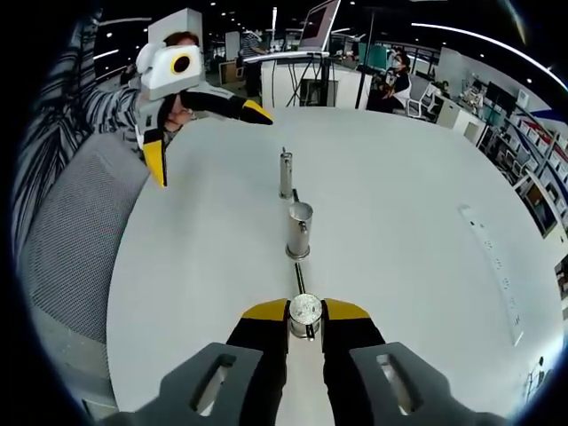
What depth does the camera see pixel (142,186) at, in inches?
approximately 10.9 in
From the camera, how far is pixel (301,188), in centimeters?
approximately 26.2 cm
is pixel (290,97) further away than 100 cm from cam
yep
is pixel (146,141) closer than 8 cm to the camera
nope
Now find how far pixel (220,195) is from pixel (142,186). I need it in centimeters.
approximately 20.2 cm
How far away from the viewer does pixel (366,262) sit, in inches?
approximately 7.6 in
